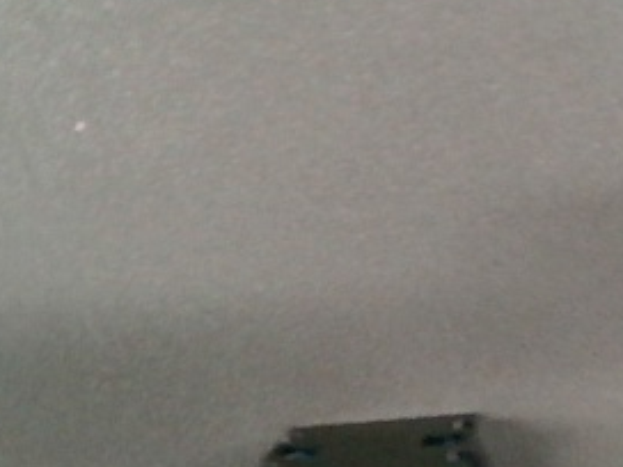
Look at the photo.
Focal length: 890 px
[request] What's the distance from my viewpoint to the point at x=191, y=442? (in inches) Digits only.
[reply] 6.3
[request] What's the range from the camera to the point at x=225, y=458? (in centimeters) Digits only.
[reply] 15.8
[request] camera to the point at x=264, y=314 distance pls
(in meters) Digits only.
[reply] 0.153
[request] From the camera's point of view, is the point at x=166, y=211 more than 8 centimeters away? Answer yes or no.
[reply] Yes
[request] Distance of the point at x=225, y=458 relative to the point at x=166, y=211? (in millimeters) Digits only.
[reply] 44
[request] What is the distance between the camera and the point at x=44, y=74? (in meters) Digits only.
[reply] 0.155
